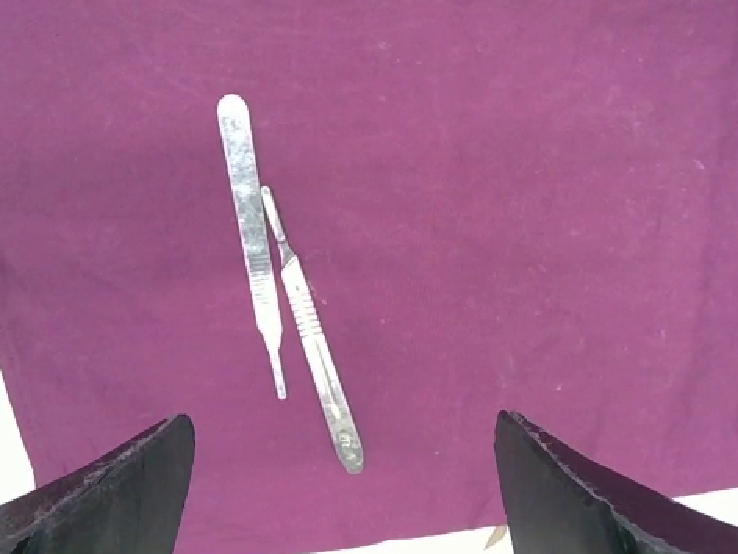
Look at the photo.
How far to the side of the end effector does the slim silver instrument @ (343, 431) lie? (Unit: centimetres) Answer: left 0.8
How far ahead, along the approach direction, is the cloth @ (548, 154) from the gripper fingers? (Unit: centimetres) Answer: 13.2
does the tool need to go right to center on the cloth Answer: Yes
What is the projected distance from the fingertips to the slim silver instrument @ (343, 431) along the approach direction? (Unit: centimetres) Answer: 6.6
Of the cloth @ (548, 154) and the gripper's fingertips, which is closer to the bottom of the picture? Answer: The gripper's fingertips
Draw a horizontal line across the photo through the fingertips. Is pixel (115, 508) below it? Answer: Yes
